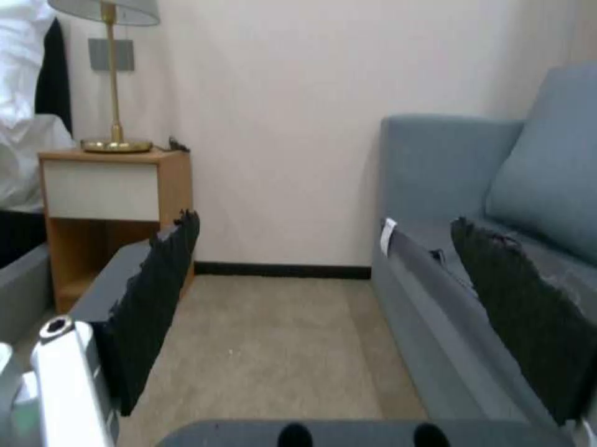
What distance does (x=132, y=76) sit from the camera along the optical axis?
4.171 feet

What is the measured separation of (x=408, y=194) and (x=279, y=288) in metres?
0.61

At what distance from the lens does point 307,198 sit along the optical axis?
136.6 centimetres

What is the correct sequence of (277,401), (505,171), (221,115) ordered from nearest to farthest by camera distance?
(277,401) → (505,171) → (221,115)

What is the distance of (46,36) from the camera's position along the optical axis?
3.847 ft

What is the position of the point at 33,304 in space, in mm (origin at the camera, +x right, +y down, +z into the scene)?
(-867, 197, 977)

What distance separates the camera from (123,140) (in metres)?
1.17

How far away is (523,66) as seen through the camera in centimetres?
128.5

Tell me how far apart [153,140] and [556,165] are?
146.9cm

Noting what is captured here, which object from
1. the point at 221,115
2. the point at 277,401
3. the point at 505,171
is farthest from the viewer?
the point at 221,115

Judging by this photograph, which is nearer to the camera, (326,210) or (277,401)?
(277,401)

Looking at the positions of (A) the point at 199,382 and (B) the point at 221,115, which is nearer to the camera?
(A) the point at 199,382

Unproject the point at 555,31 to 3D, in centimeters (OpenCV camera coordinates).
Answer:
(108.1, -61.0, 126.5)

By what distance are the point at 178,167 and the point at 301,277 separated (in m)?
0.65

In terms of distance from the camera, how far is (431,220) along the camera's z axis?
107.4cm

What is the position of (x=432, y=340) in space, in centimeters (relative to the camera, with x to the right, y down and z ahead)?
(31.9, 20.9, 71.7)

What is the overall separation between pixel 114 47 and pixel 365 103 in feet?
3.22

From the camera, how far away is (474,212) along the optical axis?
3.843 ft

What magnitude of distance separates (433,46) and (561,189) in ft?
2.19

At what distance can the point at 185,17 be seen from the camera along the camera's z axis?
123.9cm

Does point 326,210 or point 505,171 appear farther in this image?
point 326,210

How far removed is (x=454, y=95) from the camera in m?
1.30

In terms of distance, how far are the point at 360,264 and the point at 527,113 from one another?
2.900ft
